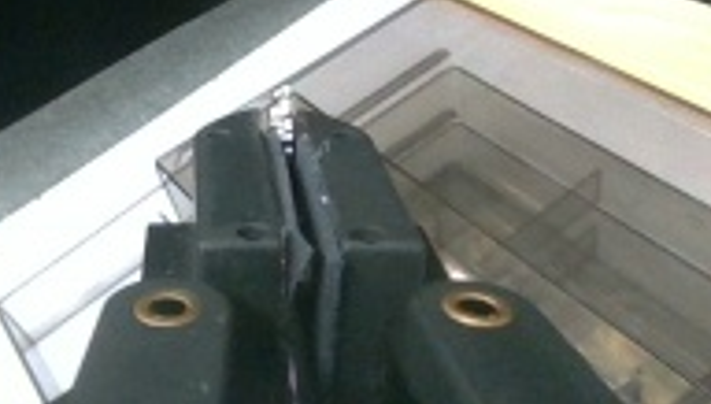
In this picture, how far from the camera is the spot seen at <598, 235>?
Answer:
13 in.
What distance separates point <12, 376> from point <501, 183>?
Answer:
9 in.
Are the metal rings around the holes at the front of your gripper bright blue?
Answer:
No, the metal rings are a brassy gold colour.
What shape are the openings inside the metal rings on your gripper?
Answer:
The openings are round, looking oval from this angle.
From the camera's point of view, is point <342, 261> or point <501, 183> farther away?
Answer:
Point <501, 183>.
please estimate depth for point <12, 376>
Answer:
14 in.
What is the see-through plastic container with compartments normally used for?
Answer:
It is normally used for storing and sorting small items.
